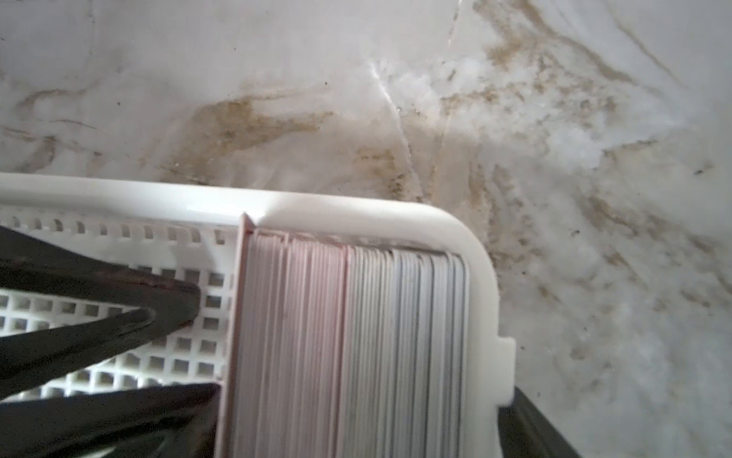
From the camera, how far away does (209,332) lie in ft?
0.447

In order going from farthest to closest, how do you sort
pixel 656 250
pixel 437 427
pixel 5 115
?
1. pixel 5 115
2. pixel 656 250
3. pixel 437 427

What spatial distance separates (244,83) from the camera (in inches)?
5.44

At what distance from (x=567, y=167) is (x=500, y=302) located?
0.049 metres

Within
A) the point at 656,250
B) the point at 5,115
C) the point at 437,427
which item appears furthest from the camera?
the point at 5,115

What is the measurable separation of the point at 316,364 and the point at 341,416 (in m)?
0.010

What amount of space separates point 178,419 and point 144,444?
1.1cm

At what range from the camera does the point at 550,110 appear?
0.411 ft

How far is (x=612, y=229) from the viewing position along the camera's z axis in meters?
0.123

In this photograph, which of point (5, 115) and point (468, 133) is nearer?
point (468, 133)

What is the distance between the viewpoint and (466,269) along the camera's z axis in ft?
0.250

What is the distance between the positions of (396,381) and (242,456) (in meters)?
0.034

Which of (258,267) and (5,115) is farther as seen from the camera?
(5,115)

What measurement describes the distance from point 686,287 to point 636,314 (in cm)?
1.8

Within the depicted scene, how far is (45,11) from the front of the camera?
15.2 cm

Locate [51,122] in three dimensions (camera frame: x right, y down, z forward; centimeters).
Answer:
(-13.0, -4.1, 14.9)

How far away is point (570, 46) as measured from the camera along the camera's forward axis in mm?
125

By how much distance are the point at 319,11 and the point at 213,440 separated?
134 mm

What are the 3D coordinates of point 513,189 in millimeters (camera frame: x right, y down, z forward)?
(51, -13, 126)

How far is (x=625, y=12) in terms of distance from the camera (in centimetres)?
12.3

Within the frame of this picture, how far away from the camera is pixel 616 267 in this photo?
0.402ft

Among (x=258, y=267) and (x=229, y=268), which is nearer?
(x=258, y=267)

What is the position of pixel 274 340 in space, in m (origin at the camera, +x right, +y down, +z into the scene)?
(-0.019, 0.021, 0.077)
